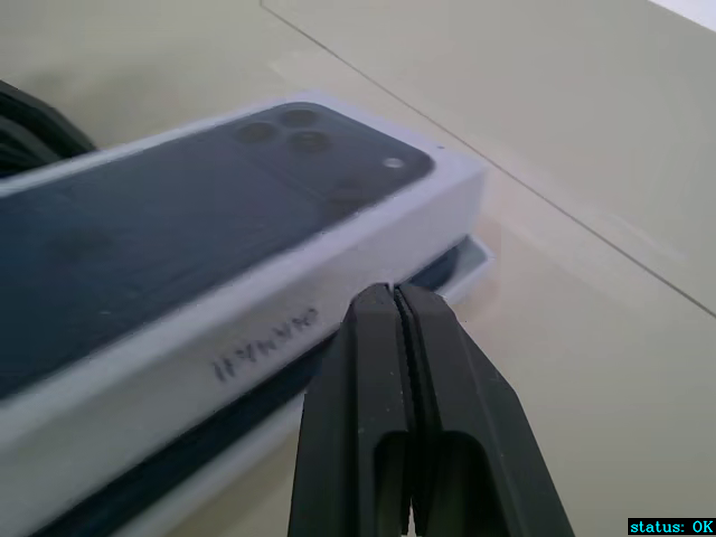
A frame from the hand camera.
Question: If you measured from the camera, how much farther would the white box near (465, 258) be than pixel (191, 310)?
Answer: 7.5 cm.

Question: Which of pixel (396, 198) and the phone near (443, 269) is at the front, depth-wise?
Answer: Pixel (396, 198).

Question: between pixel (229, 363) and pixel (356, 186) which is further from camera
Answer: Pixel (356, 186).

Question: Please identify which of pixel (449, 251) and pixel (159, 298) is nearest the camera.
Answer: Pixel (159, 298).

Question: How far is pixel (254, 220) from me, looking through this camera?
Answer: 11.3 cm.

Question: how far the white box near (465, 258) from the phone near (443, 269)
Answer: 1.5 cm.

